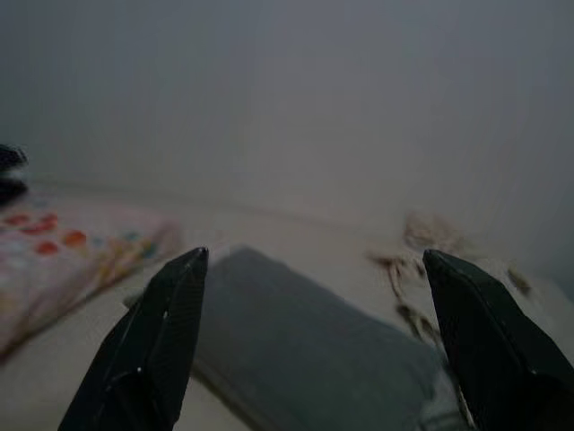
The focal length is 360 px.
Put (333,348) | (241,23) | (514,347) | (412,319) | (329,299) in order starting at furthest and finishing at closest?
(241,23) > (412,319) > (329,299) > (333,348) > (514,347)

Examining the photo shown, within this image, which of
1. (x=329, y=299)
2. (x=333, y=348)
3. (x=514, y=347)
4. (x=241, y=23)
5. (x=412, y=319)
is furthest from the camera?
(x=241, y=23)

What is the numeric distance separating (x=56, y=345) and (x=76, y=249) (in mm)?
149

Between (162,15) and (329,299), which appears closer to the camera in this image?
(329,299)

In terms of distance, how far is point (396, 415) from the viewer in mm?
423

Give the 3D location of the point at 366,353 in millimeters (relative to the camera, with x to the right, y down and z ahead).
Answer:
(111, 193, 487)

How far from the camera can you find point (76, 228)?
617 mm

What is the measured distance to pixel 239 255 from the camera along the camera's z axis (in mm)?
668

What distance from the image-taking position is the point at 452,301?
9.3cm

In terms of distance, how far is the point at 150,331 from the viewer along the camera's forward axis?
7.3 cm

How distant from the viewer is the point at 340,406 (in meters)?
0.403

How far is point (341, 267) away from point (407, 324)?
7.99 inches

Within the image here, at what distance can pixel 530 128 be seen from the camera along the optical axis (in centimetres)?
87.2

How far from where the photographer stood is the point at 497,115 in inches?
34.28

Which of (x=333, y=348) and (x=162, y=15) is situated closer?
(x=333, y=348)

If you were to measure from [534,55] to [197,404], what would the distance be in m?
0.987

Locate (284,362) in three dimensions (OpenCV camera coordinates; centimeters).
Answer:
(0.0, 18.2, 43.4)

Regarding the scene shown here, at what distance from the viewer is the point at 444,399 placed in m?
0.571

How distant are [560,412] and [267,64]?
91.8cm

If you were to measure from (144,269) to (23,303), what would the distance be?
0.234 m

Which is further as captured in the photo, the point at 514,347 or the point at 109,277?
the point at 109,277

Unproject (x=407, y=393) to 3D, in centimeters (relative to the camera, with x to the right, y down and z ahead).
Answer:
(15.7, 23.3, 45.6)

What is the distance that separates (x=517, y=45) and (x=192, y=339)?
1.003 metres
